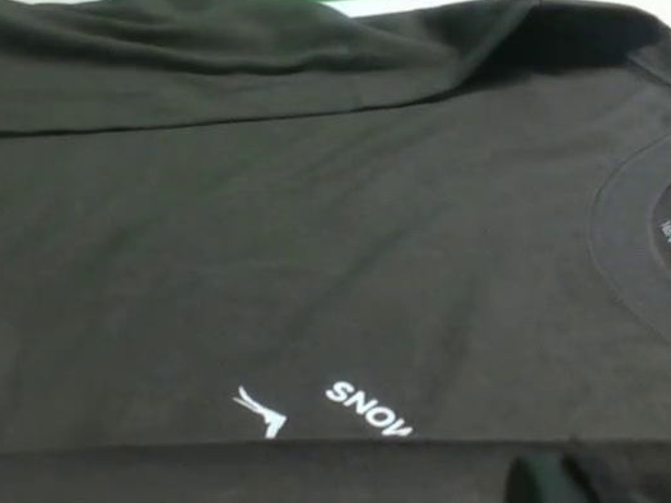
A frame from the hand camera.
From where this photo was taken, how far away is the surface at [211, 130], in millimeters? 504 mm
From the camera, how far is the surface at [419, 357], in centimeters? 37.4 cm
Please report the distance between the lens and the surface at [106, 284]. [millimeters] 409 mm
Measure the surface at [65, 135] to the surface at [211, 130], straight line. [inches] 2.5 in
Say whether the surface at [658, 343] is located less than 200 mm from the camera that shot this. No
